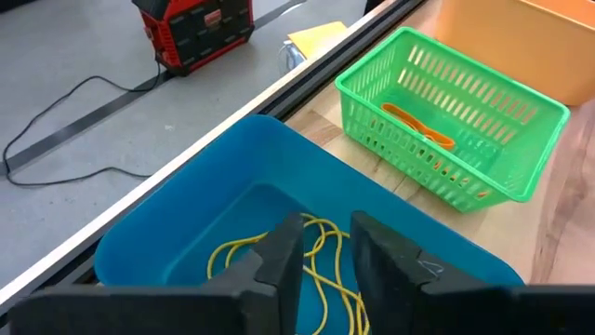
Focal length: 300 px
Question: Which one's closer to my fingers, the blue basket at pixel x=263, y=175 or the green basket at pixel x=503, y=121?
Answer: blue basket

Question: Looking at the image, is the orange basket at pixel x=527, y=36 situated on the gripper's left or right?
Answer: right

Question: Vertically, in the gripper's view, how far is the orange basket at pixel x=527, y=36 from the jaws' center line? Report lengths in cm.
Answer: up by 7.8

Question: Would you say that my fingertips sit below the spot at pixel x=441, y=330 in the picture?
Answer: no

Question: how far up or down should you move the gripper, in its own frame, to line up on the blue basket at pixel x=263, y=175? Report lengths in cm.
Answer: down by 2.7

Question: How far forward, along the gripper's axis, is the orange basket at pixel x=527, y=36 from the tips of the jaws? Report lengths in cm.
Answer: 21.7

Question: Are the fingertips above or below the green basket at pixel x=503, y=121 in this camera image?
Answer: below

